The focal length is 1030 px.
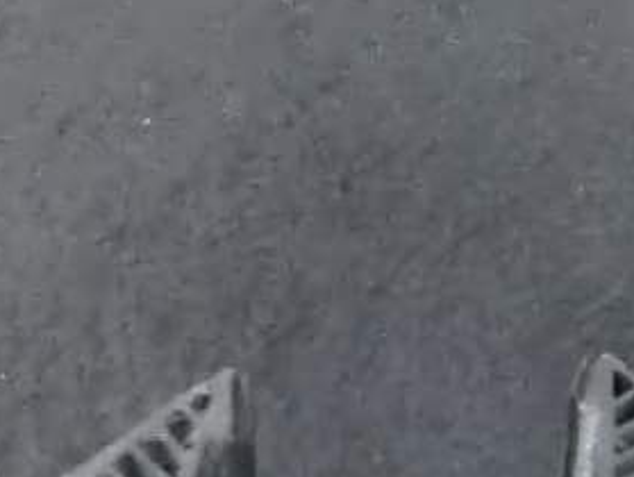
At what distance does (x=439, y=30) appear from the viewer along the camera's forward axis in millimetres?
262

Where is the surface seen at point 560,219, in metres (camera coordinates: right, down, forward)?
(0.054, -0.004, 0.230)

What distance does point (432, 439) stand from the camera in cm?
21.1

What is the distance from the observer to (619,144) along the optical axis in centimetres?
23.6

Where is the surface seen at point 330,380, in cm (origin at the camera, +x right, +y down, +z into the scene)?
(0.3, 3.1, 22.2)

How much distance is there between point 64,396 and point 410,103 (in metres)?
0.11

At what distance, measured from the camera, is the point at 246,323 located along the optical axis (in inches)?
9.16

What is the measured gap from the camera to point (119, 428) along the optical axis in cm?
22.6

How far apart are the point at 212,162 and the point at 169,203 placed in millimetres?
15

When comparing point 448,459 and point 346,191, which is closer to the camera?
point 448,459

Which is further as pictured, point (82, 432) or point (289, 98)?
point (289, 98)

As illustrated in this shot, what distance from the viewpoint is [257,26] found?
274 mm

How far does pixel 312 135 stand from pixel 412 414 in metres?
0.08

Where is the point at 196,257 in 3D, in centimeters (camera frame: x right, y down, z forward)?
(-2.8, 0.5, 24.4)

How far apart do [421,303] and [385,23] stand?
0.08 metres

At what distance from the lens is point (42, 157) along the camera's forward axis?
267 mm

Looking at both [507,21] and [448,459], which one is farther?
[507,21]

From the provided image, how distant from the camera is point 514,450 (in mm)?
207

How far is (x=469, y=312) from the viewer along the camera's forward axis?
0.22 metres

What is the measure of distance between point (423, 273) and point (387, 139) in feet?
0.12

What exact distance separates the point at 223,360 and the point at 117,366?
0.082 feet
